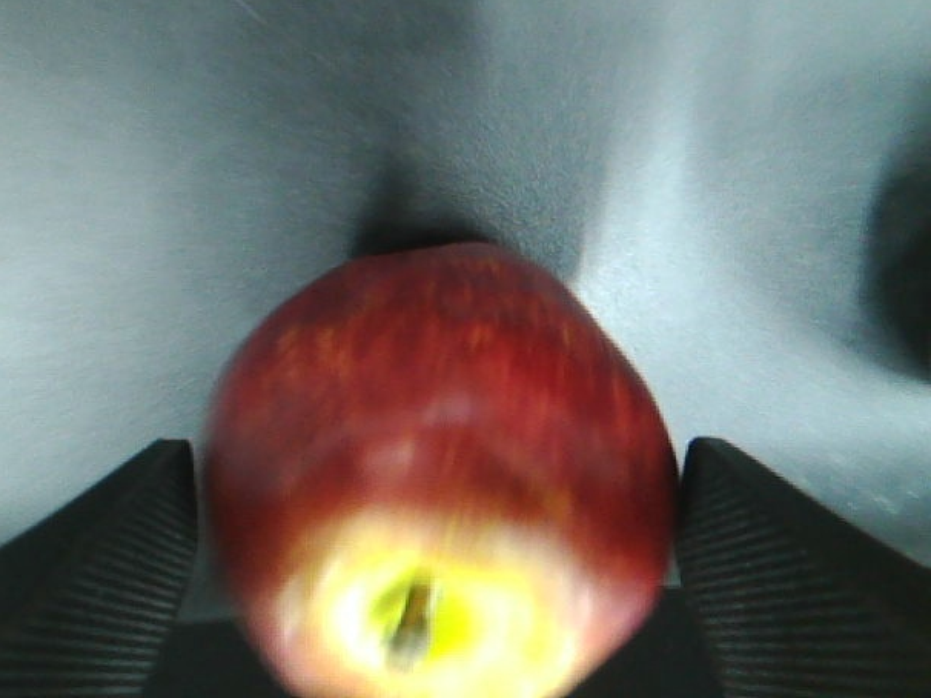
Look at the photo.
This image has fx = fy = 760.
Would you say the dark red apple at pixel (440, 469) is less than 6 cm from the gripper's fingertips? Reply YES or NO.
YES.

